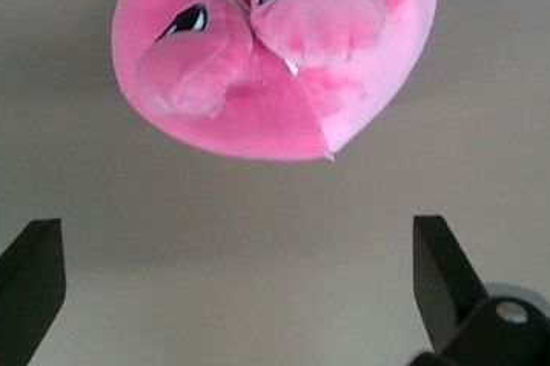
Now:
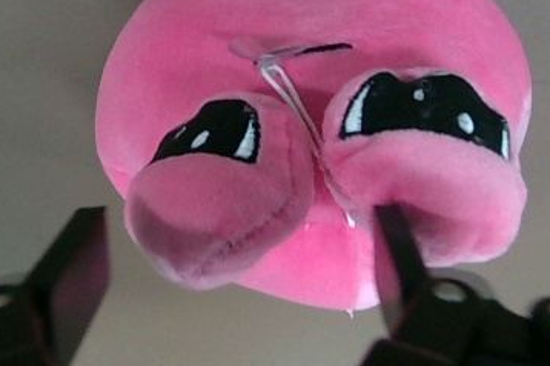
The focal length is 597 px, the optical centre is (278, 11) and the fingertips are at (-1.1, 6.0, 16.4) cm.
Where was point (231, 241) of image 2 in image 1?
[195, 74]
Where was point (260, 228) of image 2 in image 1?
[212, 63]
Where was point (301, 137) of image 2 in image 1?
[237, 14]
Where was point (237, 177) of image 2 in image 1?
[193, 38]
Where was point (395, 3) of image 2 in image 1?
out of view
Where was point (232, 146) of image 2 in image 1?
[190, 26]
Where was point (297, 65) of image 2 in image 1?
out of view
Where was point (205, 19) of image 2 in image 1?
out of view
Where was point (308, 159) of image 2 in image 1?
[245, 23]
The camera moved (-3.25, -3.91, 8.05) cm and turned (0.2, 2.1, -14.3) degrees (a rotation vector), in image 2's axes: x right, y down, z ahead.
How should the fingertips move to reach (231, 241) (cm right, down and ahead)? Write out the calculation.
Match in image 1: (195, 74)
Lens distortion: small
Without the rotation = (195, 74) rotated by (-0.2, -2.1, 14.3) degrees = (159, 51)
Parallax in y = 51 - 241 = -190 px
Pixels from centre = 51 - 11 = 40 px
Depth = (focal length * move down - pixels from centre * move ahead) / parallax = (597 * (-3.91) - 40 * 8.05) / (-190) = (-2334.27 - 322) / (-190) = -2656.27 / (-190) = 14.0 cm
Right of the camera = (x - centre x) * depth / focal length = (231 - 278) * 14.0 / 597 = -1.1 cm
Down from the camera = (y - centre y) * depth / focal length = (241 - 11) * 14.0 / 597 = 5.4 cm
From the fingertips = (right, down, depth) - fingertips = (-1.1, 5.4, 14.0) - (-1.1, 6.0, 16.4) = (0.0, -0.6, -2.4) cm
Would closing now pinch that exact spot? yes
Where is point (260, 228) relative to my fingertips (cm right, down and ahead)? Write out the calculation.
Match in image 1: (212, 63)
Lens distortion: small
Without the rotation = (212, 63) rotated by (-0.2, -2.1, 14.3) degrees = (179, 45)
Parallax in y = 45 - 228 = -183 px
Pixels from centre = 45 - 11 = 34 px
Depth = (focal length * move down - pixels from centre * move ahead) / parallax = (597 * (-3.91) - 34 * 8.05) / (-183) = (-2334.27 - 273.7) / (-183) = -2607.97 / (-183) = 14.3 cm
Right of the camera = (x - centre x) * depth / focal length = (260 - 278) * 14.3 / 597 = -0.4 cm
Down from the camera = (y - centre y) * depth / focal length = (228 - 11) * 14.3 / 597 = 5.2 cm
From the fingertips = (right, down, depth) - fingertips = (-0.4, 5.2, 14.3) - (-1.1, 6.0, 16.4) = (0.7, -0.8, -2.1) cm
Would closing now pinch that exact spot? maybe
